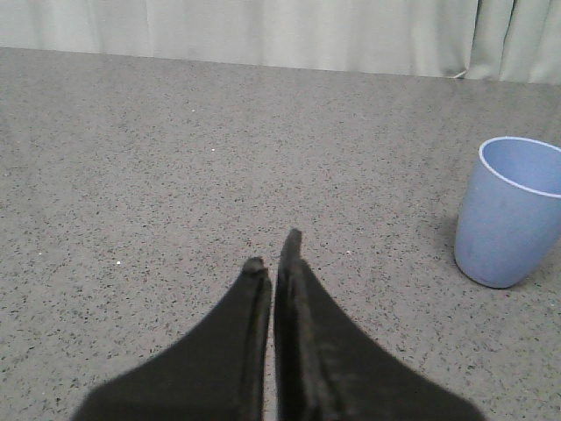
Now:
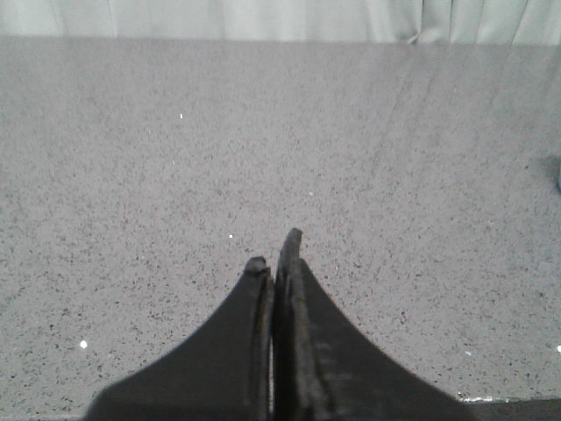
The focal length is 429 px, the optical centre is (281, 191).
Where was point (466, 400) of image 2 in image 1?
out of view
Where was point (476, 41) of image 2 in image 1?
[528, 80]
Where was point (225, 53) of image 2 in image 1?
[261, 80]
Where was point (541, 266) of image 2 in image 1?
out of view
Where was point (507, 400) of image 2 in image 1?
out of view
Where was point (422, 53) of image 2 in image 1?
[469, 90]
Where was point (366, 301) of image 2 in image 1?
hidden
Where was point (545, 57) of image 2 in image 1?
out of view
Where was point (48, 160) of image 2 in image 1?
[69, 188]
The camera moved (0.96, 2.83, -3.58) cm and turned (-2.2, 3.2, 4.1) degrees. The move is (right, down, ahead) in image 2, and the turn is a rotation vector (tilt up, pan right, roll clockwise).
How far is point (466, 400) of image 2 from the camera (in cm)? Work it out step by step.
In image 1: out of view, so can't triangulate
Depth by eye ≈ 26.0 cm
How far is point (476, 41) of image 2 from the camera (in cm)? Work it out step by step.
In image 1: (528, 80)
Lens distortion: small
With the camera's turn undone = (528, 80) rotated by (2.2, -3.2, -4.1) degrees = (491, 49)
Shift in x = 491 − 476 = 15 px
Pixels from centre = 491 − 281 = 210 px
Depth = (focal length × move right − pixels from centre × move ahead) / shift = (429 × 0.96 − 210 × (-3.58)) / 15 = (411.84 − (-751.8)) / 15 = 1163.64 / 15 = 77.6 cm
